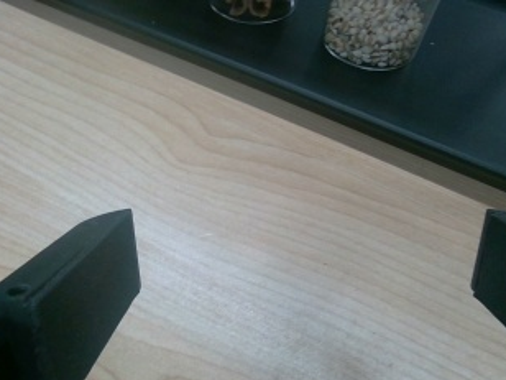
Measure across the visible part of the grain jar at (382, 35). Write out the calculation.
Actual size ~ 5.9 cm
Opposite edges: (326, 35), (423, 35)
Apparent size = 423 - 326 = 97 px
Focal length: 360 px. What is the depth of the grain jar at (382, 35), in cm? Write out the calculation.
Distance from the camera = focal length * actual size / apparent size = 360 * 5.9 / 97 = 21.9 cm
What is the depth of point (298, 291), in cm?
15.7
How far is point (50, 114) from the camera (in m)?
0.207
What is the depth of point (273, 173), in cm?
19.2
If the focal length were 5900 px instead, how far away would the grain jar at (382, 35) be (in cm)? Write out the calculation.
Distance from the camera = focal length * actual size / apparent size = 5900 * 5.9 / 97 = 358.9 cm
